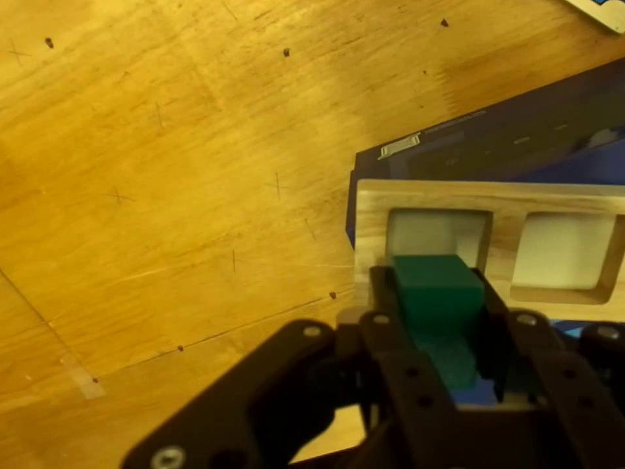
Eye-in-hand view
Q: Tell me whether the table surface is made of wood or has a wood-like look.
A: Yes, the table surface looks like wood.
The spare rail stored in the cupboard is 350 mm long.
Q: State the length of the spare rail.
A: The spare rail is 350 mm long.
Q: camera distance: the tray near (x=501, y=243) less than pixel (x=265, y=358)? (Y/N)
A: N
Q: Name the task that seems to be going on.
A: Placing or picking up a block
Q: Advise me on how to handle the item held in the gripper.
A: Keep a firm, even grip on its opposite sides and lower it gently so it doesn't tip or slip.
